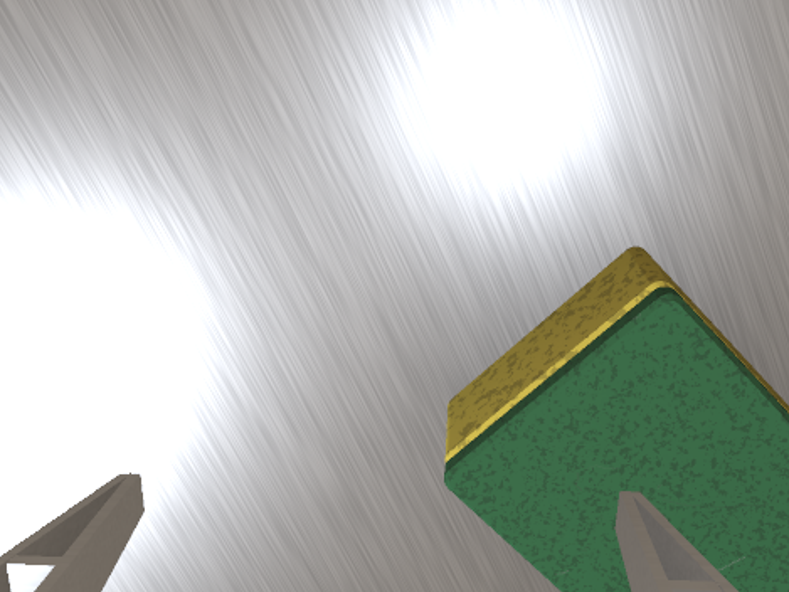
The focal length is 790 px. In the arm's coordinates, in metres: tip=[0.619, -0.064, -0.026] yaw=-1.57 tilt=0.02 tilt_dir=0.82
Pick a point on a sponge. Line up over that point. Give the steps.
Sponge: at (690, 454)
Spot straight below the gripper: (403, 367)
Error right in the picture ≈ 0.057 m
Error up in the picture ≈ 0.000 m
Picture right, in the arm's axes = (cos(yaw), sin(yaw)) = (cos(-1.57), sin(-1.57)) = (0.001, -1.000)
Picture up, in the arm's axes = (-sin(yaw), cos(yaw)) = (1.000, 0.001)
Move = error right * picture right + error up * picture up = 0.057 * (0.001, -1.000) + 0.000 * (1.000, 0.001) = (0.000, -0.057) m
New position = tip + move = (0.619, -0.064) + (0.000, -0.057) = (0.619, -0.121) m
Distance to move = sqrt(0.000^2 + (-0.057)^2) = 0.057 m
Lined up before moving (within 0.02 m)? 0.057 >= 0.02, so no
